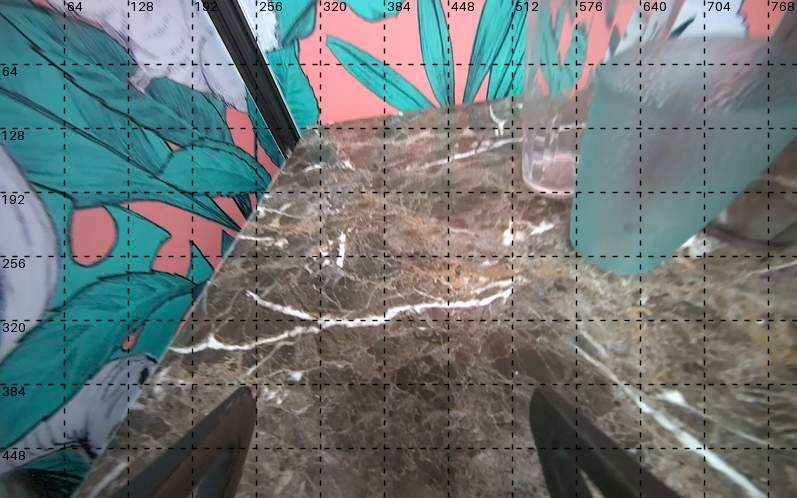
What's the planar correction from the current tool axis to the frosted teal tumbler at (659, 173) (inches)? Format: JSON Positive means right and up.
{"right_in": 5.0, "up_in": 2.2}

